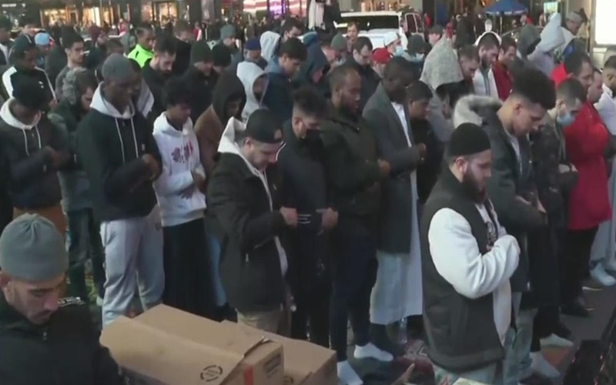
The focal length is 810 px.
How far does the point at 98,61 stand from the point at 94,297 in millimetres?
3723

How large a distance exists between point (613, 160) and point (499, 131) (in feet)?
9.96

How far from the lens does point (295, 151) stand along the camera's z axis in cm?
461

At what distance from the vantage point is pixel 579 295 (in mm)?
6340

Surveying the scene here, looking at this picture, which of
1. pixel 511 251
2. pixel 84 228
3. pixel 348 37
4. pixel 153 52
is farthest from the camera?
pixel 348 37

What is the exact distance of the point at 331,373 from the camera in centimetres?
321

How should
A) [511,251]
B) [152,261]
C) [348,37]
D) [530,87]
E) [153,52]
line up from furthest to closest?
[348,37] → [153,52] → [152,261] → [530,87] → [511,251]

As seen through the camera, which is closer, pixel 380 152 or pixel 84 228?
pixel 380 152

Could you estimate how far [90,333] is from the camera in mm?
2625

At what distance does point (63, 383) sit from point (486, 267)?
1748mm

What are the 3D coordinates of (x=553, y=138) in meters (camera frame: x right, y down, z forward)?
(1.51, -0.33, 4.98)

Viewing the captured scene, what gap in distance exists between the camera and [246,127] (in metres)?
4.12

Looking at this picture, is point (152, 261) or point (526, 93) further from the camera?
point (152, 261)

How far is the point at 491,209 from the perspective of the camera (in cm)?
372

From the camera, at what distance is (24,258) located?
2.52 meters

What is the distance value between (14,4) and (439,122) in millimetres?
19828

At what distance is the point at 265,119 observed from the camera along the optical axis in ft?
13.2

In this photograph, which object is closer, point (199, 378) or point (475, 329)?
point (199, 378)

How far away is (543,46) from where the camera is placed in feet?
33.2

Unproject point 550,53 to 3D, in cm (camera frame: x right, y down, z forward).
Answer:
(309, -177, 1031)

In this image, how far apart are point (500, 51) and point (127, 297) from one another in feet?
17.7

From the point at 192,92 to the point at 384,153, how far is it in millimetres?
2078

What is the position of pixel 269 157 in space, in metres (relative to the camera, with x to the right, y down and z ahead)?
(-0.19, -0.18, 4.14)
